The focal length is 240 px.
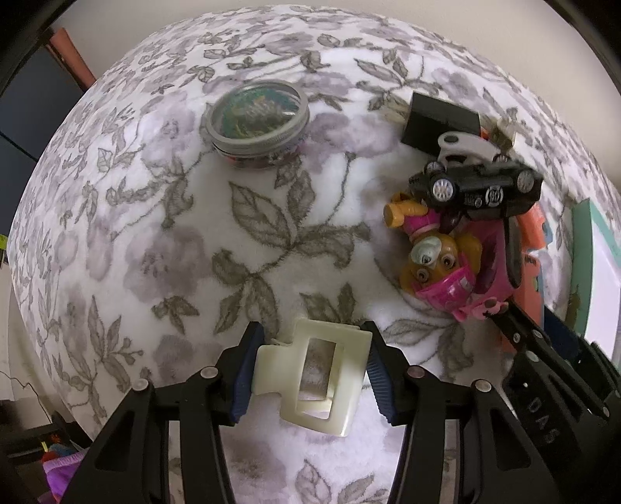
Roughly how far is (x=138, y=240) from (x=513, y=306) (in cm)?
25.7

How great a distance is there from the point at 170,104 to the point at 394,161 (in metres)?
0.234

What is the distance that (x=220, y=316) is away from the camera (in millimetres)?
134

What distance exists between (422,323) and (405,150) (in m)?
0.122

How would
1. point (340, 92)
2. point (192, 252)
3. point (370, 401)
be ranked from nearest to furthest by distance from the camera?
point (370, 401) < point (192, 252) < point (340, 92)

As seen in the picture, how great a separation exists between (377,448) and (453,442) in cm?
6.1

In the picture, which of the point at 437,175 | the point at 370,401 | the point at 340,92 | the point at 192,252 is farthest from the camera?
the point at 340,92

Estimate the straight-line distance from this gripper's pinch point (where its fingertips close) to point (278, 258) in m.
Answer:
0.044

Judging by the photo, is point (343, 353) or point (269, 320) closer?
point (343, 353)

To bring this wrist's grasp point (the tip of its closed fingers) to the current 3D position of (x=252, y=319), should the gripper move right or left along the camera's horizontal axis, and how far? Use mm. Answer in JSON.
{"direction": "left", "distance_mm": 33}

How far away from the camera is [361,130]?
156mm

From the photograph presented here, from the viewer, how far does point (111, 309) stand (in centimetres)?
13.8

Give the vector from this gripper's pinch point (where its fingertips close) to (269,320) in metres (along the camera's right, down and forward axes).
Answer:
(-0.023, -0.004, 0.002)

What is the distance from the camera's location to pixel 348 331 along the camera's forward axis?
100 mm

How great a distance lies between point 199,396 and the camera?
62 millimetres

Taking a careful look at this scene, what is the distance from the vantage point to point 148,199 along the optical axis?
0.154 metres

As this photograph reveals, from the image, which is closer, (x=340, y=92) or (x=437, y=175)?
(x=437, y=175)

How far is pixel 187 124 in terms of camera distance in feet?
0.544

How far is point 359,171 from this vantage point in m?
0.149

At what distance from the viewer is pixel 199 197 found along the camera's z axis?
0.494 ft

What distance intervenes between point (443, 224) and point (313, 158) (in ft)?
0.312

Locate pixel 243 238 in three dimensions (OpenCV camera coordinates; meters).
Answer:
(-0.041, -0.017, 0.143)

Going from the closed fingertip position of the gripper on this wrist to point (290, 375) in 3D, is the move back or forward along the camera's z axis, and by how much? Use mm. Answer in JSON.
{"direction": "back", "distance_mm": 33}

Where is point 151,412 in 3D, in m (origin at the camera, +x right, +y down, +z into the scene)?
(-0.051, 0.047, 0.054)

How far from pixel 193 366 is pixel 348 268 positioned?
114 millimetres

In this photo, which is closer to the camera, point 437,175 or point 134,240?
point 437,175

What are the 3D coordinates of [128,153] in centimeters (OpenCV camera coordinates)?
(-18.0, -11.2, 16.7)
